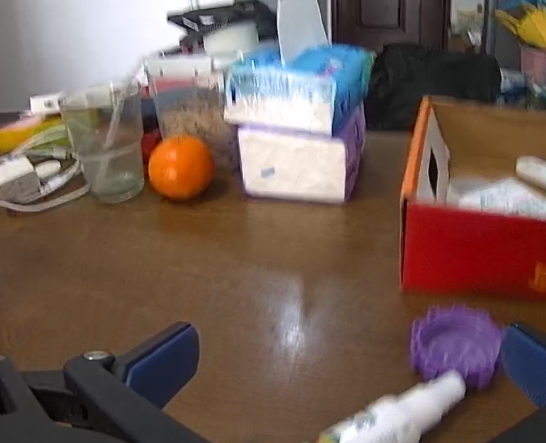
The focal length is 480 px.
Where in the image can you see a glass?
[104,144]

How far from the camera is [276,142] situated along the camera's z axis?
0.403 metres

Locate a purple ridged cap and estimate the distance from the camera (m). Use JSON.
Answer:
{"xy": [455, 345], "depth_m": 0.235}

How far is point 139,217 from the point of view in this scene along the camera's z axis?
0.426m

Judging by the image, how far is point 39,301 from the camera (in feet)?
1.077

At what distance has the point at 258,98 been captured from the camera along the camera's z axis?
1.295 ft

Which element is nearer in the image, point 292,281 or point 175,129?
point 292,281

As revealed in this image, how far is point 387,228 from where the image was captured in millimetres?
376

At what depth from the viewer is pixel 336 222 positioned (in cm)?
39.2

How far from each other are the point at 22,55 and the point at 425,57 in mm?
2970

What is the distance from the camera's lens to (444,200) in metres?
0.387

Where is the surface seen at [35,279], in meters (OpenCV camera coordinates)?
(-0.195, 0.047, 0.353)

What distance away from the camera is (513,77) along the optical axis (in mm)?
2420

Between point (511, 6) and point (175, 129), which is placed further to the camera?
point (511, 6)

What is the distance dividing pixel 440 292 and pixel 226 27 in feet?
1.046

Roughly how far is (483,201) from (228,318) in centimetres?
19.4

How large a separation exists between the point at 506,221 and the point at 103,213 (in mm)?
351

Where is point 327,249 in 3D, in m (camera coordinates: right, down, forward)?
(0.041, 0.021, 0.360)

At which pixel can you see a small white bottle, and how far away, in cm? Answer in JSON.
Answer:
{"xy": [393, 422], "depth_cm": 19.3}
